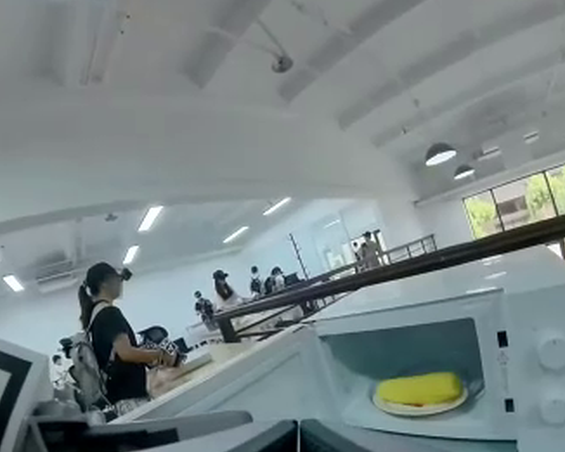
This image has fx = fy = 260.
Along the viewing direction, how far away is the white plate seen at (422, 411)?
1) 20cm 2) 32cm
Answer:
2
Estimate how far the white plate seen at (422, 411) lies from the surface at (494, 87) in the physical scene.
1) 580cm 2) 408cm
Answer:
1
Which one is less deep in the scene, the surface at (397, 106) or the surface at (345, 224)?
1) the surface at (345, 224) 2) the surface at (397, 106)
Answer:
2
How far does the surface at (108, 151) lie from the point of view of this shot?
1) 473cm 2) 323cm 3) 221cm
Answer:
3
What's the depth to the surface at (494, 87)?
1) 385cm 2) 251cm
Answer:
1
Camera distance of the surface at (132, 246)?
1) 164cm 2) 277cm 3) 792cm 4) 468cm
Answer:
4
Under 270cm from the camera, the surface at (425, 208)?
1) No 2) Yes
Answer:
1
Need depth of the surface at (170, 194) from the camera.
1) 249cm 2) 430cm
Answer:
1
